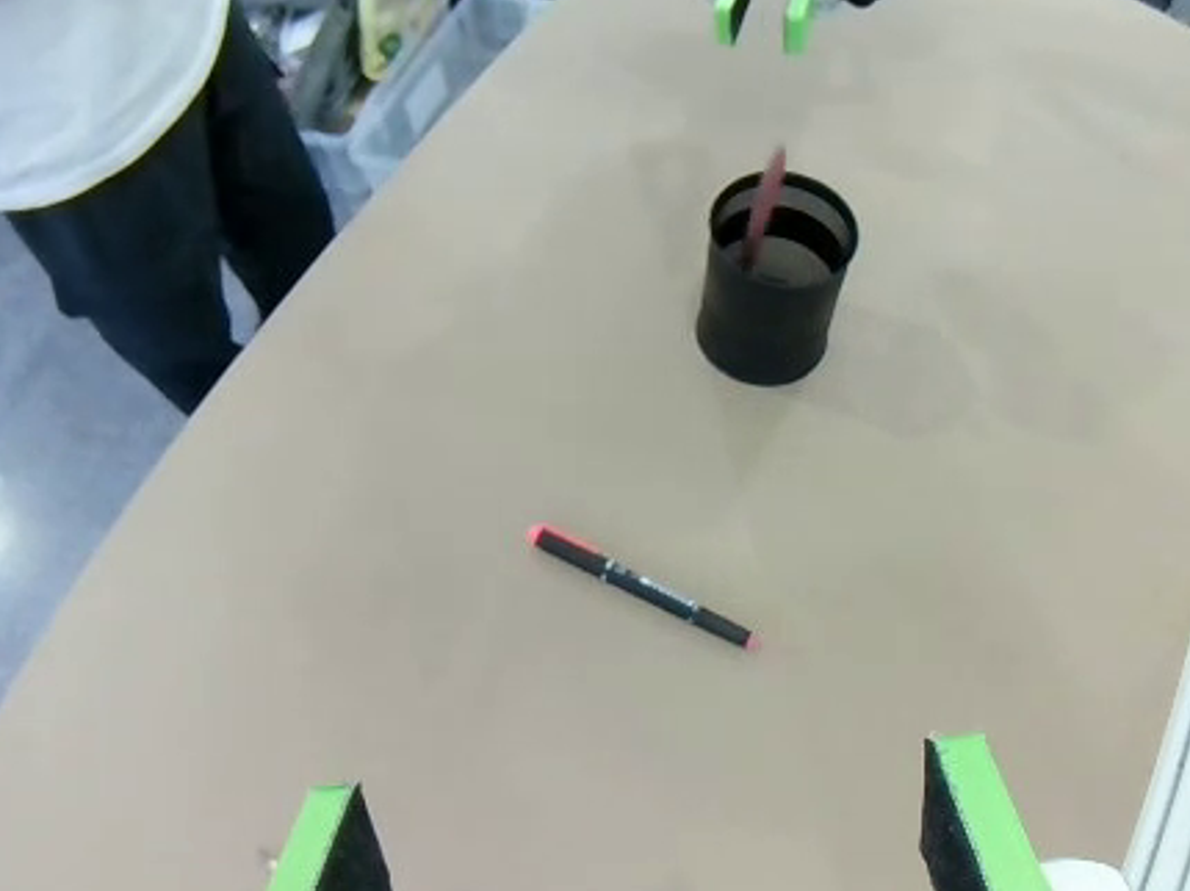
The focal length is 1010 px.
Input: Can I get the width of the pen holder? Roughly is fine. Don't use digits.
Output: seventy-five millimetres
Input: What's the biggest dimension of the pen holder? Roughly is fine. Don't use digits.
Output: one hundred twenty-eight millimetres
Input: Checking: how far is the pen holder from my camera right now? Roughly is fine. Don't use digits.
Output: five hundred forty-four millimetres
